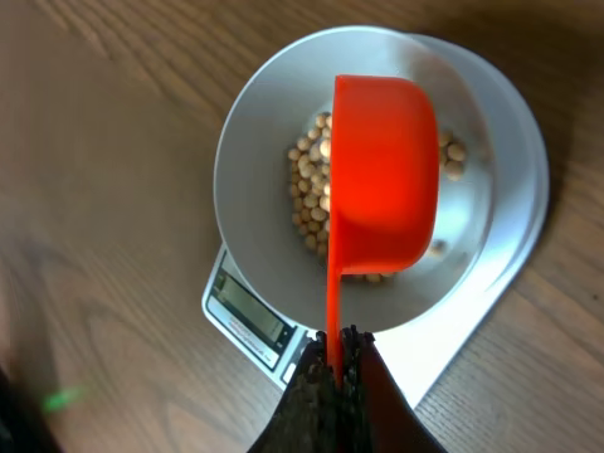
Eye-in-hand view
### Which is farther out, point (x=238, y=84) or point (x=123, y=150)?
Point (x=123, y=150).

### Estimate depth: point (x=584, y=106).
Approx. 18.1 cm.

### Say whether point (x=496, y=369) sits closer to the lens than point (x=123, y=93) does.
Yep.

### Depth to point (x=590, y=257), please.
Approx. 18.4 cm.

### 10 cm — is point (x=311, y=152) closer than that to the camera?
Nope.

